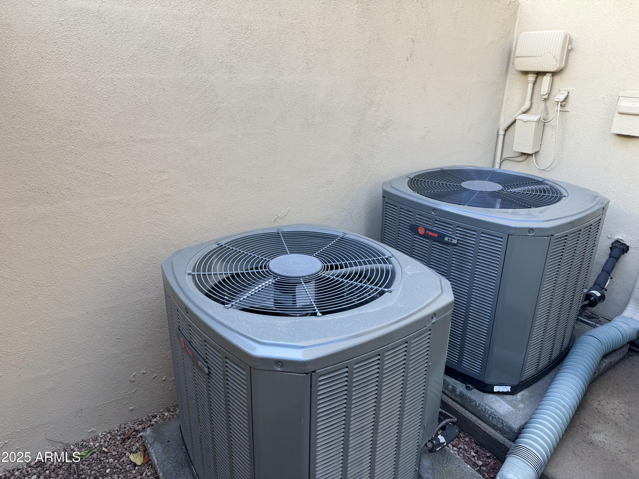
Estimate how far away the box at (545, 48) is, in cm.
232.7
